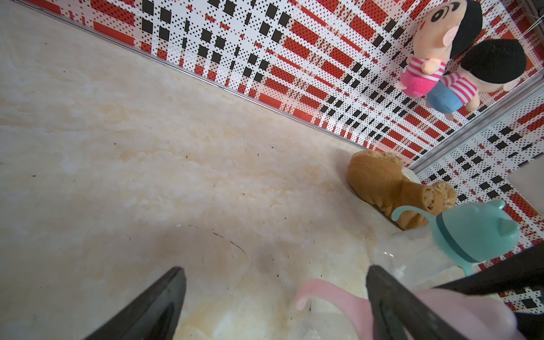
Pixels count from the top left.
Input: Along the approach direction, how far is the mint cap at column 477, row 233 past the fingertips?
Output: Projected onto the approach axis, the distance from the fingertips to the mint cap at column 477, row 233 comes to 115 mm.
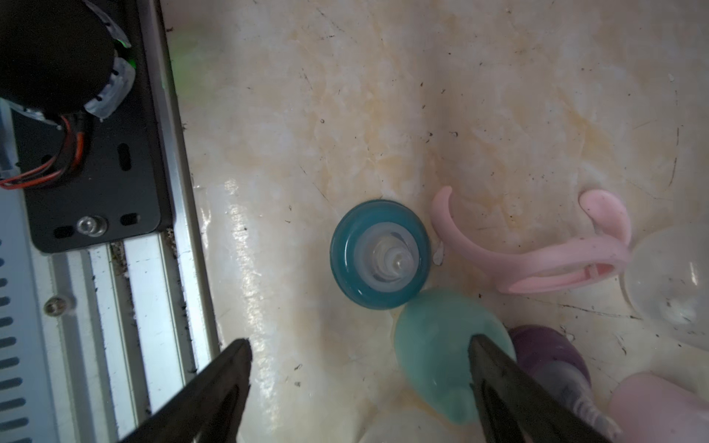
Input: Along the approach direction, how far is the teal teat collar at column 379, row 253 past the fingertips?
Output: Projected onto the approach axis, the distance from the fingertips to the teal teat collar at column 379, row 253 comes to 57 mm.
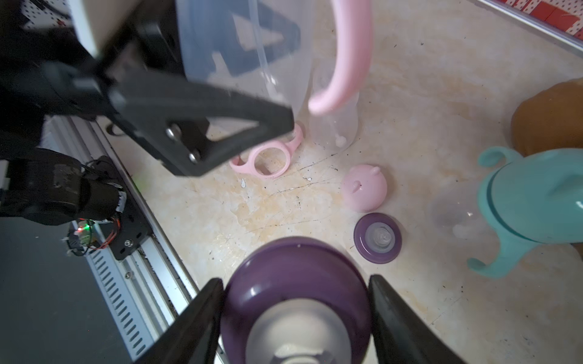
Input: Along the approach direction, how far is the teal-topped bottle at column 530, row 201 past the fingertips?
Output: Projected onto the approach axis, the distance from the fingertips to the teal-topped bottle at column 530, row 201 comes to 72 mm.
